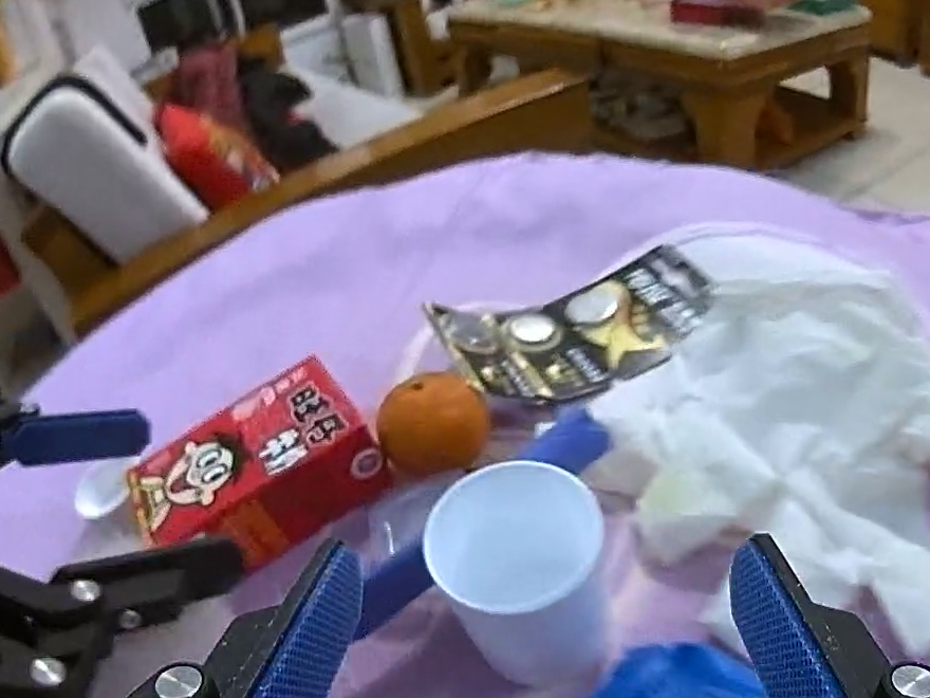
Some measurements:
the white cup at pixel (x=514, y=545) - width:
0.037 meters
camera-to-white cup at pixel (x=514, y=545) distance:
0.149 meters
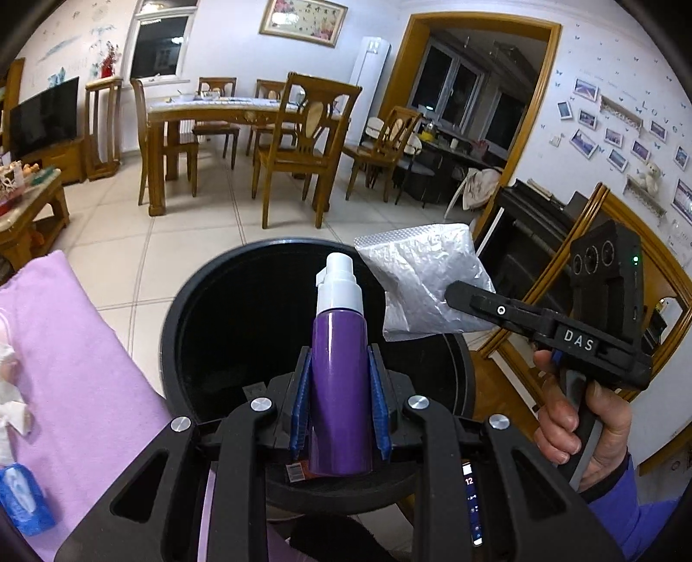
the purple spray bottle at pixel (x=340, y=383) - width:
0.022 meters
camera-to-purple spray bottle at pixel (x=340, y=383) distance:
0.094 meters
